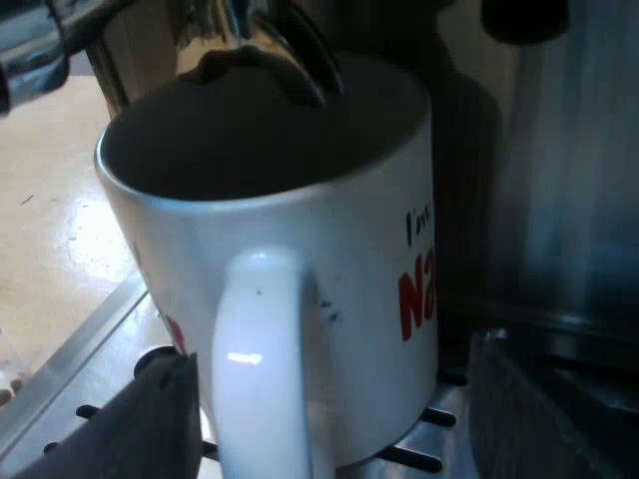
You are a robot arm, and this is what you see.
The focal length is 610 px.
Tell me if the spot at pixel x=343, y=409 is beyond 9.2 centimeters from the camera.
Yes

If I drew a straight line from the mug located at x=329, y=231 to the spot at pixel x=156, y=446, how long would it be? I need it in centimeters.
Around 5.5 centimeters, point to point.

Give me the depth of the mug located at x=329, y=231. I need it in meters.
It's about 0.126 meters away.

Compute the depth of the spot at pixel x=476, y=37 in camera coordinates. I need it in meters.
Close to 0.155 meters.

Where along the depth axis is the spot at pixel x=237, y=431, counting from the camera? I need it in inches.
It's 4.2 inches away.

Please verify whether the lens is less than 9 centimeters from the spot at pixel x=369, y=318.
No

